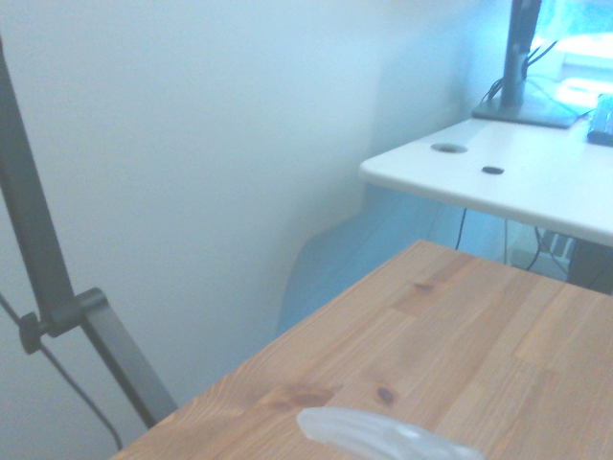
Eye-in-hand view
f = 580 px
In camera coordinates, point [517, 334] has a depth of 57.2 centimeters.
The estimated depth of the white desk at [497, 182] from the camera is 96.0 centimeters.
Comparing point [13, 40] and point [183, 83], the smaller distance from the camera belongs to point [13, 40].
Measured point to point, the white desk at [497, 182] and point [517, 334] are 44.4 centimeters apart.
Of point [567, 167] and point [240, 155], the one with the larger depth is point [567, 167].
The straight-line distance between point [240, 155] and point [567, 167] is 59.7 centimeters.
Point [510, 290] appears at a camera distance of 65.4 centimeters.
